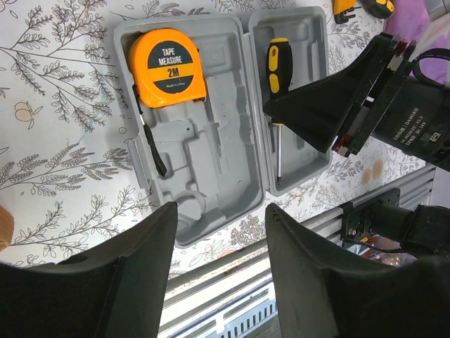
Question: sideways offset the screwdriver seen at (278,70) vs gripper
Report lengths in millimeters.
Answer: Right 56 millimetres.

Question: Based on this wrist cam shot, is the tape measure seen at (164,65) left of where the TCP is now? Reply YES or NO.
Answer: YES.

Question: In 3D, how far are the fingertips from the grey case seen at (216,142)? Report lengths in millimeters.
Answer: 137 millimetres.

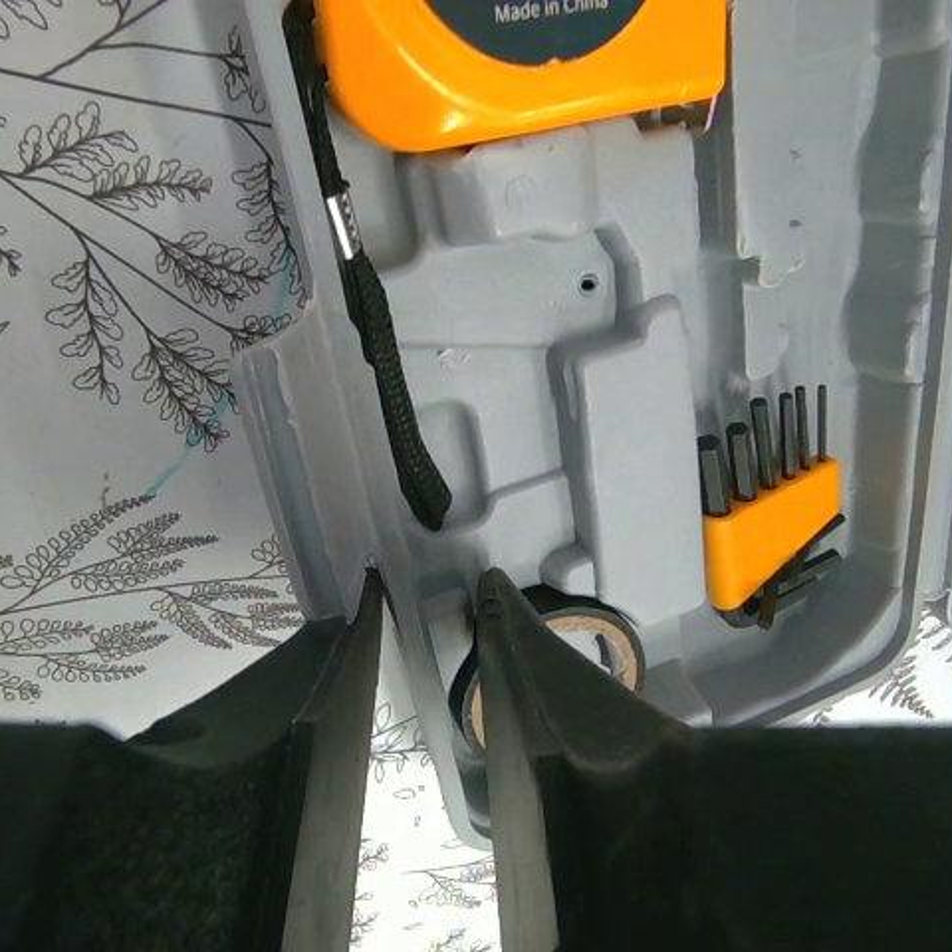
Question: sideways offset the tool case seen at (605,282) vs gripper
Report lengths in millimeters.
Answer: Right 32 millimetres.

